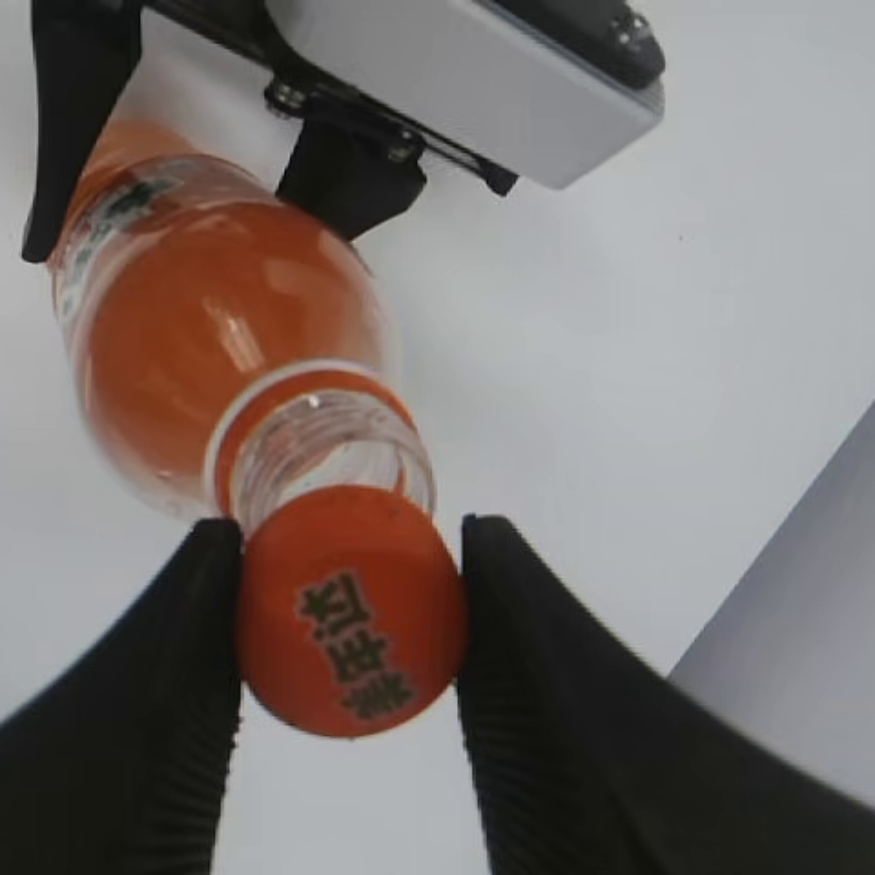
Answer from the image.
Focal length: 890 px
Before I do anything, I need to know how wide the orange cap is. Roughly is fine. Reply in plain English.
3 cm, roughly.
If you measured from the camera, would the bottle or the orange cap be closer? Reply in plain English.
The orange cap is nearer the lens.
